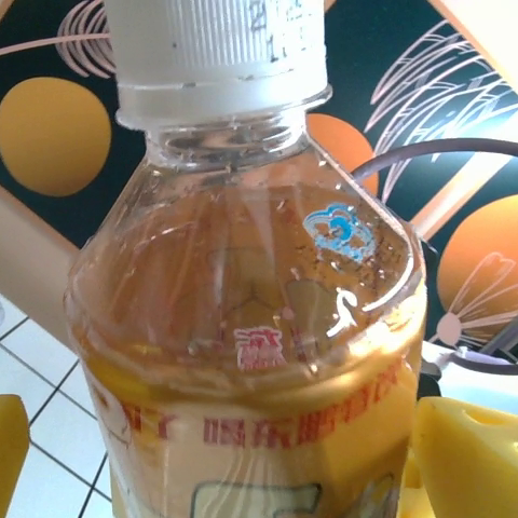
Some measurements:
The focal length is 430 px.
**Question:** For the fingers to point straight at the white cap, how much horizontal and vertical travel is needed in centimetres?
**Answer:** 0 cm left, 7 cm up.

